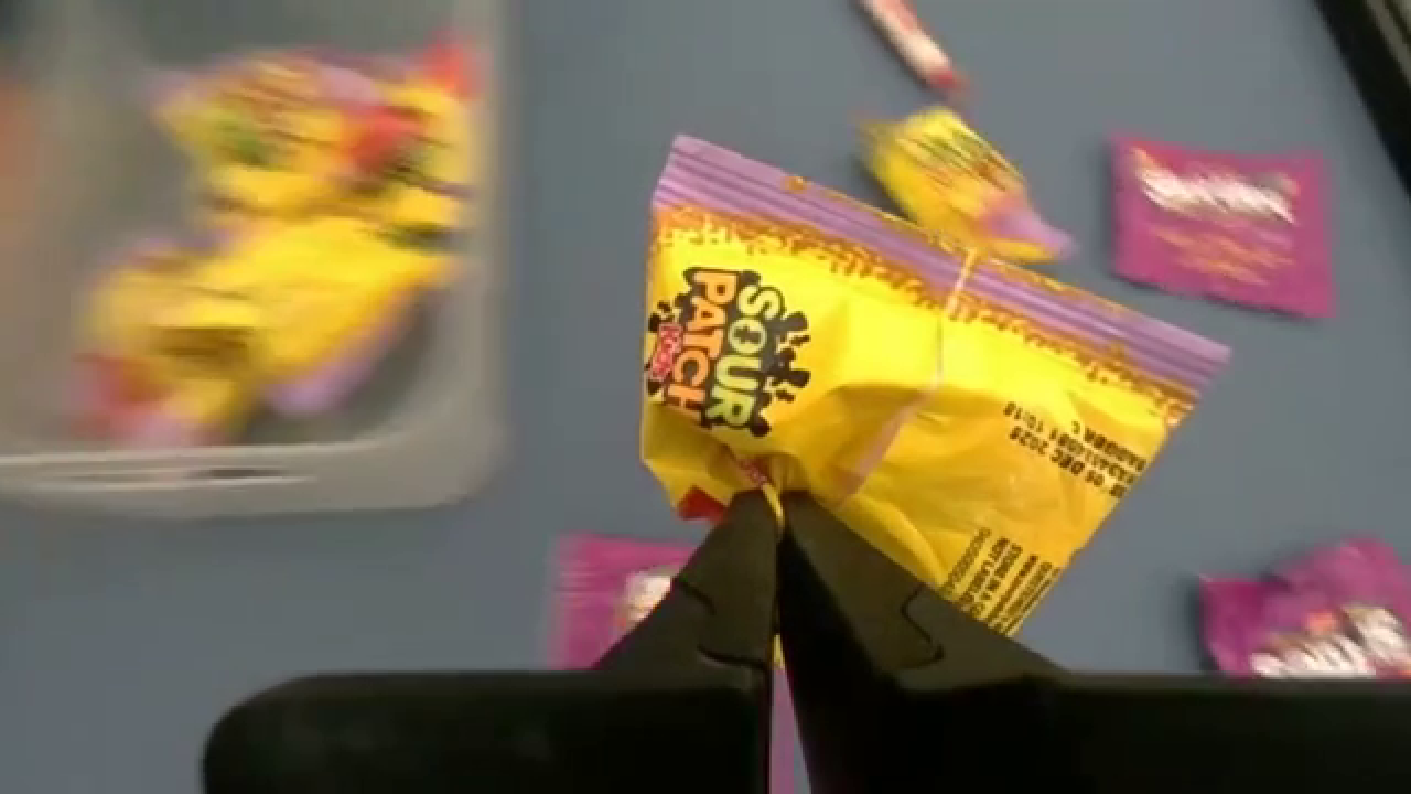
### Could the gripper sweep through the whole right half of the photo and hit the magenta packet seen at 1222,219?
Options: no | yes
yes

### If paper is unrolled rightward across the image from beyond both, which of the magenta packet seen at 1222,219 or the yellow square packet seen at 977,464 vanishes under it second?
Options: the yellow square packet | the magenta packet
the magenta packet

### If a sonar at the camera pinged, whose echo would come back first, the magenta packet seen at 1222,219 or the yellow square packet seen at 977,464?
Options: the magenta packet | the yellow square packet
the yellow square packet

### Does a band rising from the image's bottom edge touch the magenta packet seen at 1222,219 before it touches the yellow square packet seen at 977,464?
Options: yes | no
no

